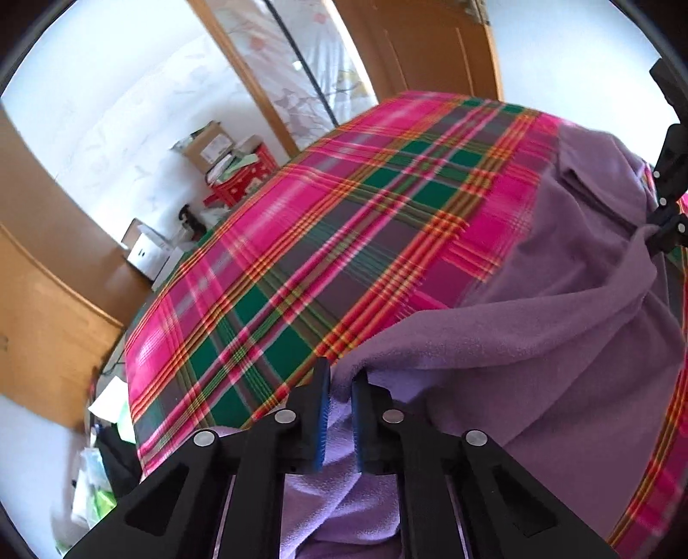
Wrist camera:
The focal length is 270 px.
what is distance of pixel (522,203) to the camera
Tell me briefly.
The range from the camera to pixel (522,203) is 0.201 m.
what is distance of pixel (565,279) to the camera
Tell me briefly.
The range from the camera to pixel (565,279) is 0.137 m.
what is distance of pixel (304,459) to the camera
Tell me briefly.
The range from the camera to pixel (304,459) is 0.064 m.
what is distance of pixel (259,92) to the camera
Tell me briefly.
The range from the camera to pixel (259,92) is 0.937 m.
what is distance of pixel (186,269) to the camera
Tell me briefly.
The range from the camera to pixel (186,269) is 0.357 m.
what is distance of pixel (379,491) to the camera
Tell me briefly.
The range from the camera to pixel (379,491) is 0.123 m.
